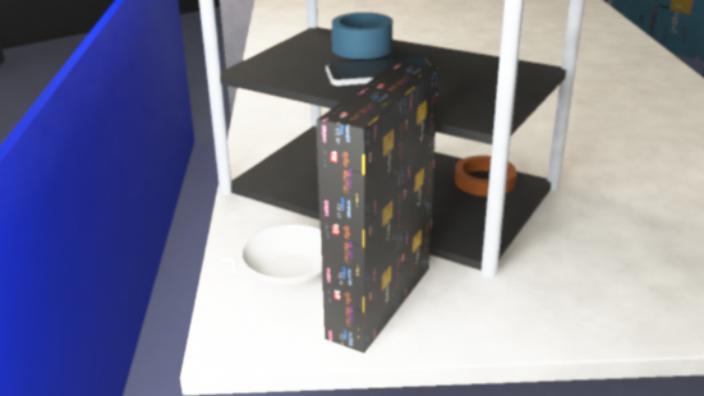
The vector from the bowl seen at [284, 254] to the point at [245, 182] has a length of 22.0 cm.
Of the box seen at [376, 201] and the bowl seen at [284, 254], the lower depth value goes to the box.
The point at [262, 199] lies at roughly 124.8 cm from the camera.
The Euclidean distance from the point at [262, 199] to the box seen at [376, 201] measures 43.1 cm.
The range from the camera to the point at [392, 262] is 94.7 cm.
Between the point at [392, 262] and the point at [214, 67], the distance is 44.3 cm.
Depth-wise, of the point at [260, 119] and the point at [245, 182], the nearer is the point at [245, 182].
Of the point at [207, 148] and the point at [214, 67], the more distant from the viewpoint is the point at [207, 148].
